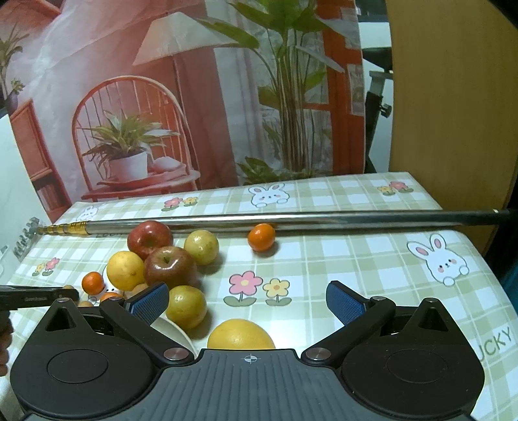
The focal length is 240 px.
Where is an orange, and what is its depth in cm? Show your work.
Pixel: (261, 237)
Endpoints: (251, 248), (272, 227)
Size in the image = √((272 − 251)² + (248 − 227)²) = 30 px
True size ≈ 4.0 cm
Distance = focal length × true size / size in the image = 240 × 4.0 / 30 = 32.0 cm
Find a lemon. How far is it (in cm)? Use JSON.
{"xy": [234, 334], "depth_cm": 18.6}
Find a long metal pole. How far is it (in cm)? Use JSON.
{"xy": [340, 220], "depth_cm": 33.2}
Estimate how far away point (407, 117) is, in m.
0.41
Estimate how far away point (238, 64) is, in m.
0.53
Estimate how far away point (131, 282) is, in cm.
28.5
